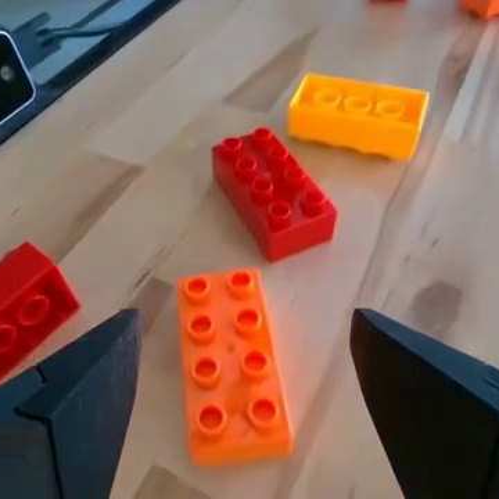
The actual length of the orange block at (237, 415) is close to 6.6 cm.
The span of the orange block at (237, 415) from edge to edge is 3.1 cm.
